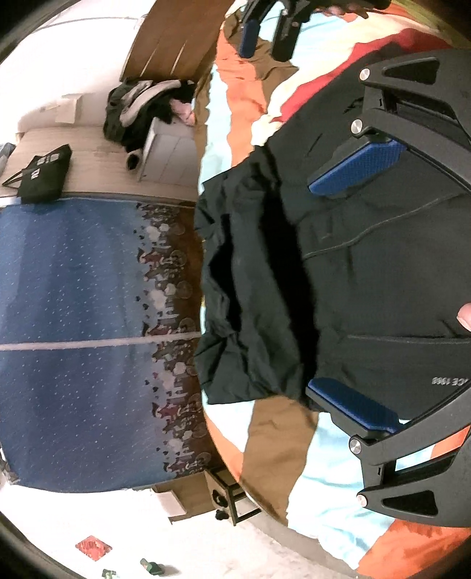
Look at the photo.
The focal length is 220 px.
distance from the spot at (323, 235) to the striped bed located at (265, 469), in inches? Roughly 17.5in
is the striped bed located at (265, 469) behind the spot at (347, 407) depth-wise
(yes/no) Yes
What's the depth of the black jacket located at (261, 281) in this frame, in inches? Roughly 13.2in
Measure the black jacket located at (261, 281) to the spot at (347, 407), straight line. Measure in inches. Roughly 10.6in
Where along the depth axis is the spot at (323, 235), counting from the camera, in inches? Roughly 11.8in
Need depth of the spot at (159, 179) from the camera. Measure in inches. Roughly 47.5in
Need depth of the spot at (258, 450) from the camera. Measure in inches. Roughly 14.0in
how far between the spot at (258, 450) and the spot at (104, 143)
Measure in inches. Roughly 70.9in
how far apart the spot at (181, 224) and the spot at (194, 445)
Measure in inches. Roughly 48.0in
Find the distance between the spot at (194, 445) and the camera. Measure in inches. Roughly 35.4in
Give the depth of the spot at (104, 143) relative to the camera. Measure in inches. Roughly 41.6in
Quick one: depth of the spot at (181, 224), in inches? Roughly 47.6in
